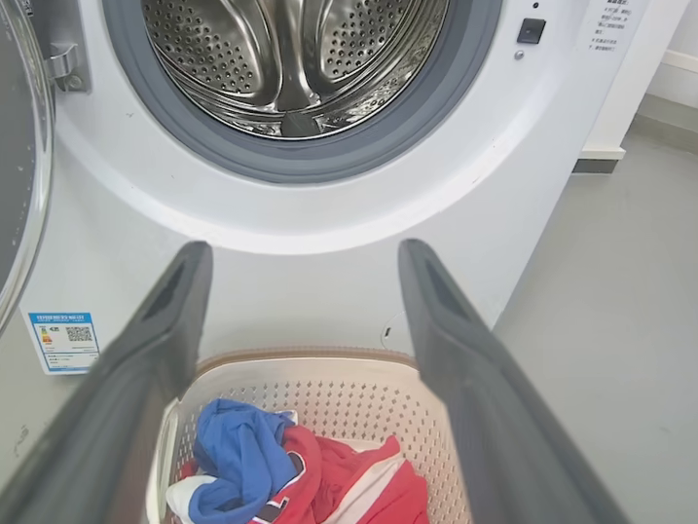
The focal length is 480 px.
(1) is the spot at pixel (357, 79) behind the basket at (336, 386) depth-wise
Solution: yes
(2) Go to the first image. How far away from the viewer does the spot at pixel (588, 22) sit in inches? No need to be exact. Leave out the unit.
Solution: 17
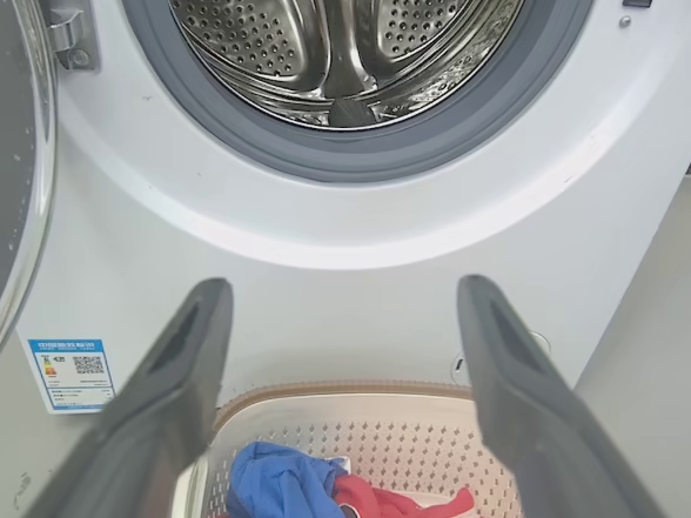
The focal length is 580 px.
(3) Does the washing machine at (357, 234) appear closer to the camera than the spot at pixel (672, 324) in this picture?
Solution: yes
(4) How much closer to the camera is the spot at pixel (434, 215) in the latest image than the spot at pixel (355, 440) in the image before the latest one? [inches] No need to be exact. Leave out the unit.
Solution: 3
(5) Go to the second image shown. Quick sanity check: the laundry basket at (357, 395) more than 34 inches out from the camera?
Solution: no
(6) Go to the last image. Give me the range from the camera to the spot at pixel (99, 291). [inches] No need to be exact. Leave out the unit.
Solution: 21
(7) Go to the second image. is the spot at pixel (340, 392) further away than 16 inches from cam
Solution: yes
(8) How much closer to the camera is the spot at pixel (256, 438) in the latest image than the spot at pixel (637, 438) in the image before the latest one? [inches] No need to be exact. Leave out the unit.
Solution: 7
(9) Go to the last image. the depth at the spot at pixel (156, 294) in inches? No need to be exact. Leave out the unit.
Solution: 21
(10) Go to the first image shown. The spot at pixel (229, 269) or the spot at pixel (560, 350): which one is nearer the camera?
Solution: spot at pixel (229, 269)
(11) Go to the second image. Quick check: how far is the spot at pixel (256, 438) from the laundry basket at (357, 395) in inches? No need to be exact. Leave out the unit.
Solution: 4
